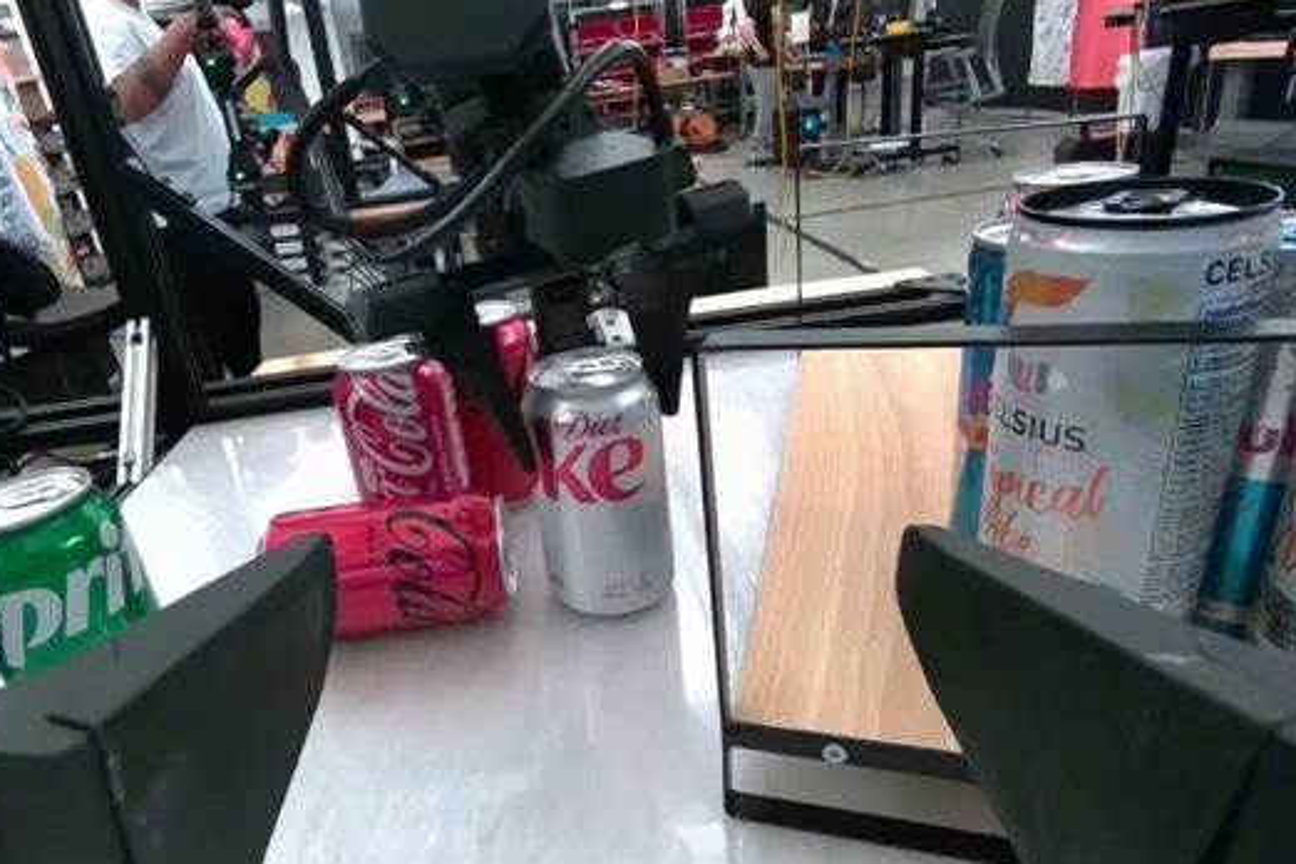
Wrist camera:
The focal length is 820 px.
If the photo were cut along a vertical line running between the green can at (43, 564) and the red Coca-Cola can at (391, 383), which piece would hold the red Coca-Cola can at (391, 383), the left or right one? Right
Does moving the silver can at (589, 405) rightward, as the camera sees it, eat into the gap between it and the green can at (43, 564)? No
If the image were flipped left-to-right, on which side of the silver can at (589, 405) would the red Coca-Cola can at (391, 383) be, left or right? Right
